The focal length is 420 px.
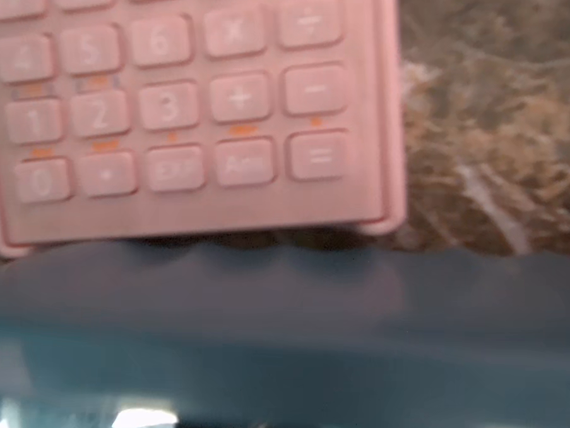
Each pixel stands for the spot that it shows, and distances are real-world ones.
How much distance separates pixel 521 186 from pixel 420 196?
0.065 ft

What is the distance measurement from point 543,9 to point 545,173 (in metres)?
0.030

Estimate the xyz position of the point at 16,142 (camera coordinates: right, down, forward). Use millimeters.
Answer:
(-51, -12, 74)

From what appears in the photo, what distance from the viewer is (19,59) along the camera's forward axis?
0.071 m

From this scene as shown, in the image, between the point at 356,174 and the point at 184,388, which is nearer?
the point at 184,388

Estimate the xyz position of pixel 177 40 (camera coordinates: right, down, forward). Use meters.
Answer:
(-0.019, -0.028, 0.071)

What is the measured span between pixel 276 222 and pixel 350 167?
0.016 metres

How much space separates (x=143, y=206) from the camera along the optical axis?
3.05 inches

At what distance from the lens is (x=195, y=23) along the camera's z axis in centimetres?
7.2

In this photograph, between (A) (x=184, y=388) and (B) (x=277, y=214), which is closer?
(A) (x=184, y=388)

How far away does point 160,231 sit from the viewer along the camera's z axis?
0.257ft

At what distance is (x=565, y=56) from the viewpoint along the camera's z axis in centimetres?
8.7

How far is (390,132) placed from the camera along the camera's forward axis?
0.076 metres

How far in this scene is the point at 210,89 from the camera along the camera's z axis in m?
0.072

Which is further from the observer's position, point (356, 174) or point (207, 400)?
point (356, 174)

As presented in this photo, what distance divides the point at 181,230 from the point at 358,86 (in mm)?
40

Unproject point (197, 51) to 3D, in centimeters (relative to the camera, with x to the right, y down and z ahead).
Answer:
(-1.6, -2.7, 7.3)

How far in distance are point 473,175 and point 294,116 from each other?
42 millimetres

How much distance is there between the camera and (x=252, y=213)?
0.077m

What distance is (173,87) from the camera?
7.2cm
